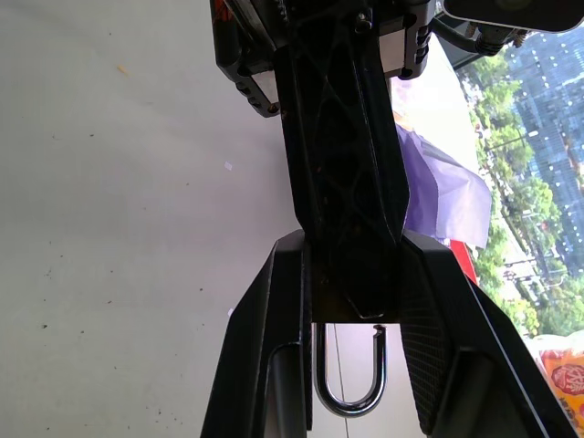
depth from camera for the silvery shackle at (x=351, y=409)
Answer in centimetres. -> 10.0
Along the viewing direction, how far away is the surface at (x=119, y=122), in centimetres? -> 18.7
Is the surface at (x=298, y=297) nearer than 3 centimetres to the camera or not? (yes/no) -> no
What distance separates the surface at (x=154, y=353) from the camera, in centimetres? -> 16.2
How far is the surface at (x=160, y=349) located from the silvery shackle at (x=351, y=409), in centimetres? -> 10.1
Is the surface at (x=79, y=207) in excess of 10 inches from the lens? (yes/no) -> no
